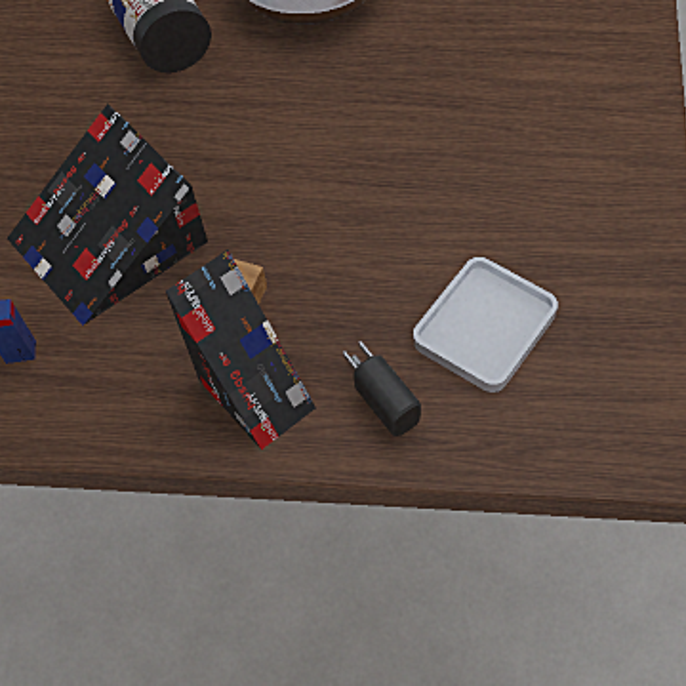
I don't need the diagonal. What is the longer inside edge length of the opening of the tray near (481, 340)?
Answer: 7.8 centimetres
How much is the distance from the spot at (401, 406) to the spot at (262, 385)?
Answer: 9.0 centimetres
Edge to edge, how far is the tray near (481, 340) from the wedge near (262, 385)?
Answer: 8.0 centimetres
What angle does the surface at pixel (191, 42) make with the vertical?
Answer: 0°
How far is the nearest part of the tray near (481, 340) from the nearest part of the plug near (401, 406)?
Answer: 3.0 centimetres
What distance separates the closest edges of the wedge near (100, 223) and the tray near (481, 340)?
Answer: 17.1 centimetres
